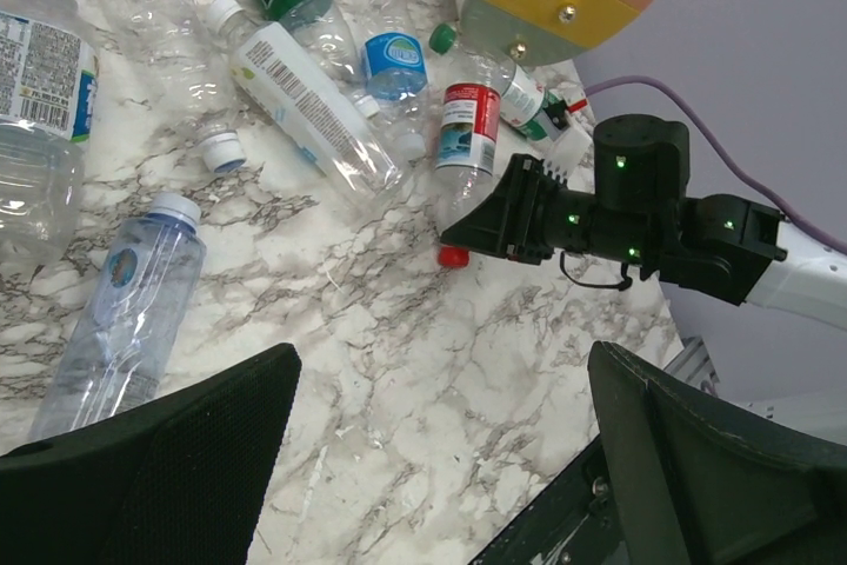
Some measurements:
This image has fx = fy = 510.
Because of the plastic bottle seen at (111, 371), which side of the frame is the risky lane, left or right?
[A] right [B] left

B

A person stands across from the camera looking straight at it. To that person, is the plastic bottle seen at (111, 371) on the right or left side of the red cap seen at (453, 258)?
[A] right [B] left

A

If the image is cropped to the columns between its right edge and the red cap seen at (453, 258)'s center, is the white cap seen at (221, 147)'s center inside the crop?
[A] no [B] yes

A

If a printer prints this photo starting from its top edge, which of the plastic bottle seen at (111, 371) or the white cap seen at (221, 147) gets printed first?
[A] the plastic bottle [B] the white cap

B

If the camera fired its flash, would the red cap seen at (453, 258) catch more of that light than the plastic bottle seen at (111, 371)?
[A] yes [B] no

B

